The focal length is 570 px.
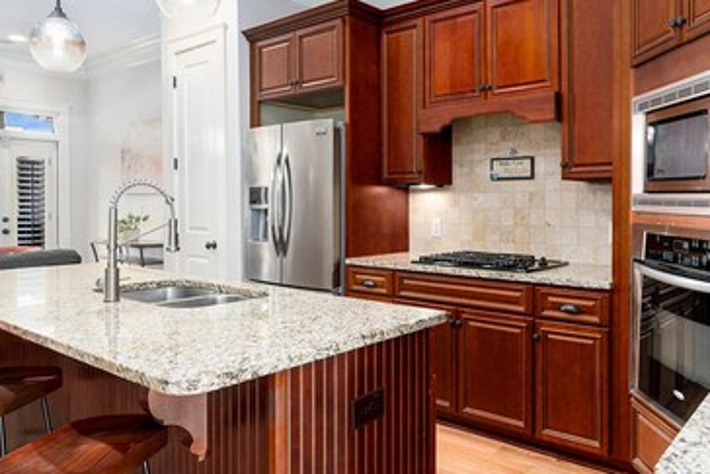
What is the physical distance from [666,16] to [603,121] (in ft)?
2.19

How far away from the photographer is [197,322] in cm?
169

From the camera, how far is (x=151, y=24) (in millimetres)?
5997

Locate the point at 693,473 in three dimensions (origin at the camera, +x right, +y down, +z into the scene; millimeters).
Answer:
(441, 307, 700)

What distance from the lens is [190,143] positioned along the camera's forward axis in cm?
450

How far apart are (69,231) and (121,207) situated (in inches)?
45.2

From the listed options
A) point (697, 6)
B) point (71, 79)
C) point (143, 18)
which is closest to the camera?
point (697, 6)

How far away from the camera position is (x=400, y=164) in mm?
3581

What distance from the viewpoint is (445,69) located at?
3.27 metres

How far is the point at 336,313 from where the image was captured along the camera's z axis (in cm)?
177

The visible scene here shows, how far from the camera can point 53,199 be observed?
307 inches

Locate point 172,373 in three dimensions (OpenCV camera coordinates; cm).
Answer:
(-35, 27, 121)

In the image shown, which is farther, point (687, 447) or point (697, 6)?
point (697, 6)

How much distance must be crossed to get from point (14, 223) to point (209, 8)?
20.9ft

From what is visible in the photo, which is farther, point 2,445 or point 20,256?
point 20,256

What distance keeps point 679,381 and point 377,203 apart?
2181 millimetres

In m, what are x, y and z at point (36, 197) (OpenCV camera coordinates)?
(-3.86, -0.51, 7.72)

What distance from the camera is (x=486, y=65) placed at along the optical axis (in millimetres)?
3074

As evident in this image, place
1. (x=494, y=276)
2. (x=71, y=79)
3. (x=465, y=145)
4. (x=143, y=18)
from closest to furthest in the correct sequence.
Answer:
(x=494, y=276), (x=465, y=145), (x=143, y=18), (x=71, y=79)

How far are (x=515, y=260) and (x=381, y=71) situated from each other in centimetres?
152

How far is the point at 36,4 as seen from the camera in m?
5.54

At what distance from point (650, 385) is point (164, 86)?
13.4ft

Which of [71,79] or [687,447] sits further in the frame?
[71,79]
